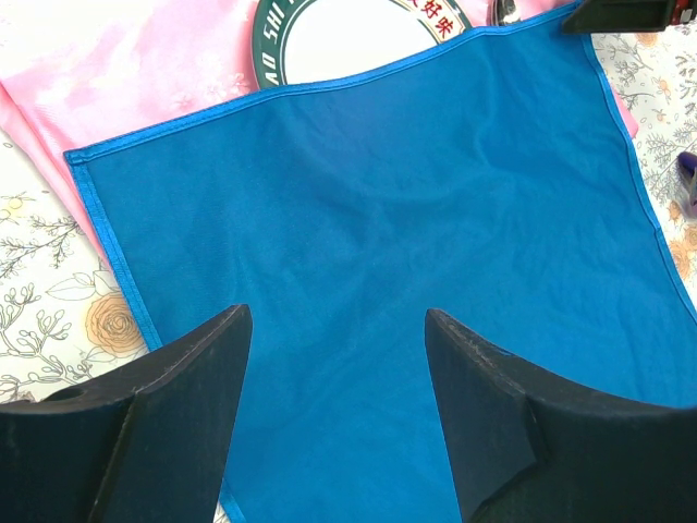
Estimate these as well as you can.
| deeper of the surface at [465, 95] and the surface at [284, 207] | the surface at [465, 95] |
| farther target (the surface at [386, 376], the surface at [567, 113]) | the surface at [567, 113] |
| the surface at [394, 255] camera depth | 325 millimetres |
| the surface at [414, 415] observed depth | 323 millimetres |
| distance between the surface at [394, 255] and the surface at [414, 415] | 122 millimetres |
